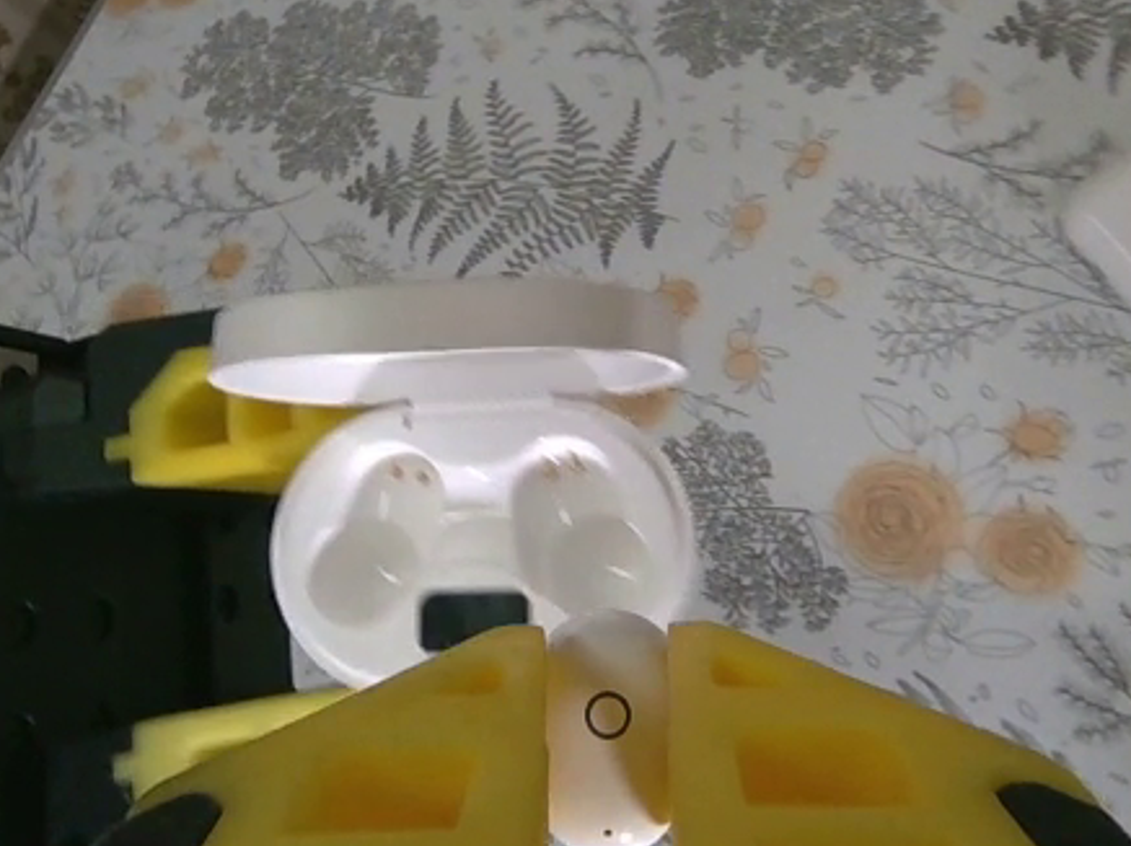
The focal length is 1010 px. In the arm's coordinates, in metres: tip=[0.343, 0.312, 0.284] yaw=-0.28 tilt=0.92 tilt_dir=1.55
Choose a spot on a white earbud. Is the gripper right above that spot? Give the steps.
White earbud: pixel (609, 746)
Going straight down, the gripper lands at: (605, 679)
Error right in the image ≈ 0.001 m
Error up in the image ≈ -0.006 m
Image right, in the arm's axes = (cos(yaw), sin(yaw)) = (cos(-0.28), sin(-0.28)) = (0.961, -0.276)
Image up, in the arm's axes = (-sin(yaw), cos(yaw)) = (0.276, 0.961)
Move = error right · image right + error up · image up = 0.001 · (0.961, -0.276) + (-0.006) · (0.276, 0.961) = (-0.001, -0.006) m
Goal = tip + move = (0.343, 0.312) + (-0.001, -0.006) = (0.342, 0.306) m
Length of the move = √((-0.001)² + (-0.006)²) = 0.006 m
Lined up (within 0.02 m)? 0.006 < 0.02, so yes
